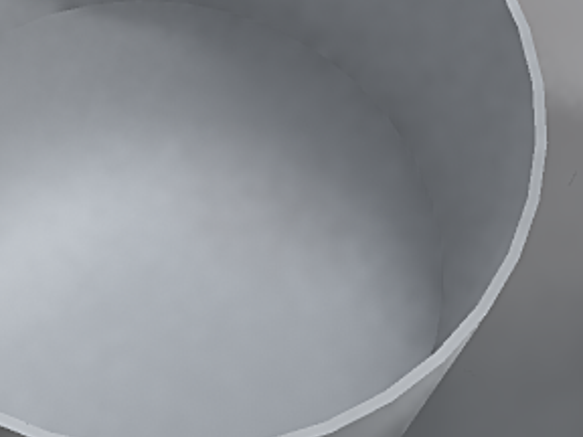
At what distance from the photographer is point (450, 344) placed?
440mm

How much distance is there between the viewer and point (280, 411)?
1.786 ft

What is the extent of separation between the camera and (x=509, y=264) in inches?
17.75

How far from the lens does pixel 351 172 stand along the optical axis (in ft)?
1.904

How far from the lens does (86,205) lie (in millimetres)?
565

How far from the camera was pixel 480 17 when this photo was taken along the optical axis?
502 mm

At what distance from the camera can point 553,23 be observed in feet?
2.025

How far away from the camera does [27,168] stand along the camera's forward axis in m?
0.568
